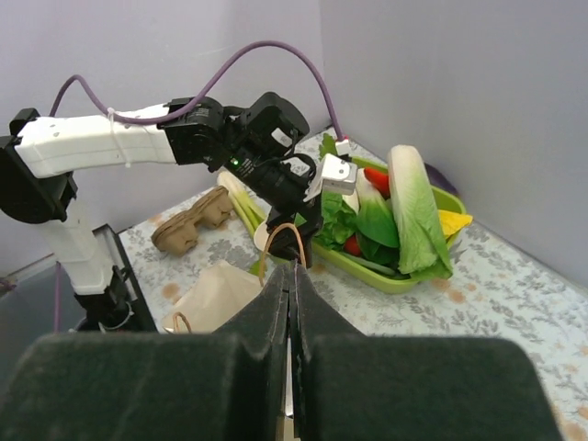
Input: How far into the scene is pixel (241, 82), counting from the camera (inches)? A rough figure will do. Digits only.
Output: 37
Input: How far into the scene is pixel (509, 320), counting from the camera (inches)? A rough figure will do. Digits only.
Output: 26
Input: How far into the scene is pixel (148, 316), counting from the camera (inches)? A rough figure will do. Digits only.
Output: 30
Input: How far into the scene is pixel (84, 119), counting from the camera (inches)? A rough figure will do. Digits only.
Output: 17
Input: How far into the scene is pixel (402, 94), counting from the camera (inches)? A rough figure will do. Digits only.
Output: 33
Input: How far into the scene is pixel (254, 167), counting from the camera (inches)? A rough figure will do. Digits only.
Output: 18
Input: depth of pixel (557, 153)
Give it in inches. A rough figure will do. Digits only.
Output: 24
